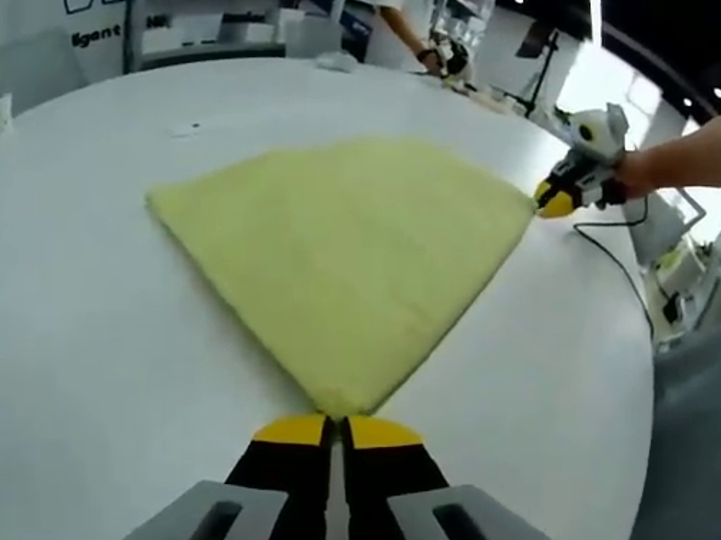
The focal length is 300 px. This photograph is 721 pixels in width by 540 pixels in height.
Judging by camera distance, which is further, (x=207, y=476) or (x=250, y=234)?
(x=250, y=234)

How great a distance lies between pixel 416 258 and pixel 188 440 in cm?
17.9

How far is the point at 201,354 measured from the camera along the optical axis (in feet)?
0.423

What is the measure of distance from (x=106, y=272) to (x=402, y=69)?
1640mm

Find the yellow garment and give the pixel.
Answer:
(346, 257)

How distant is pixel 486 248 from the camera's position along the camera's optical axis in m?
0.252

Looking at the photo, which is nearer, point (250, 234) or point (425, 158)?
point (250, 234)

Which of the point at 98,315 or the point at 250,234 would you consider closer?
the point at 98,315

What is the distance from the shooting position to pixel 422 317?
6.99 inches

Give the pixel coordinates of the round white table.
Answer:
(52,321)

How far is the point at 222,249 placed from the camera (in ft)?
0.561

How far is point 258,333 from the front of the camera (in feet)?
0.465

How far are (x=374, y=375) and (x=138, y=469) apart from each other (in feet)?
0.397

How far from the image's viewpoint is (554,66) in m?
3.632

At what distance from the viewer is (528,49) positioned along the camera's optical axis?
1.456 m

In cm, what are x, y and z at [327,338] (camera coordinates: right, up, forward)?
(-1.6, -3.4, 14.9)

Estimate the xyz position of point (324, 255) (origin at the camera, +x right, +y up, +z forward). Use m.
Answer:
(-0.022, 0.009, 0.189)

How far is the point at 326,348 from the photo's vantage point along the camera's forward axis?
14.5 cm

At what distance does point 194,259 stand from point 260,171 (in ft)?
0.373
